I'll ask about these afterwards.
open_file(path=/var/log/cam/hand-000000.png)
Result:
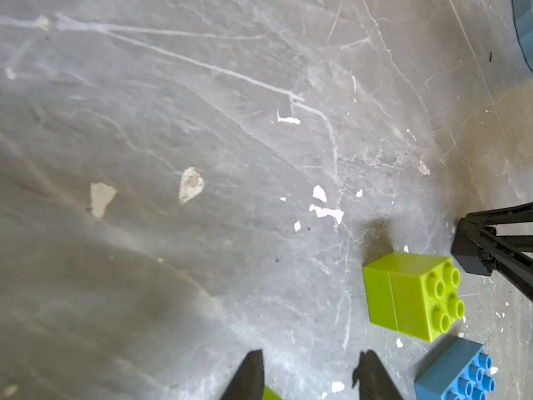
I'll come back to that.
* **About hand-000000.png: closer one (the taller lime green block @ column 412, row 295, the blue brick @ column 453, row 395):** the taller lime green block
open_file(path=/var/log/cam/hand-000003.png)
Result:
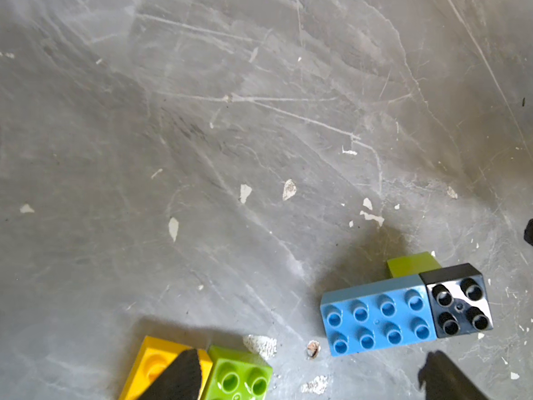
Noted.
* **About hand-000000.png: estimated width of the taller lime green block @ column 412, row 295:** 5 centimetres
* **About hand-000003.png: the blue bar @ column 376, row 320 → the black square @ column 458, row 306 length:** 5 centimetres
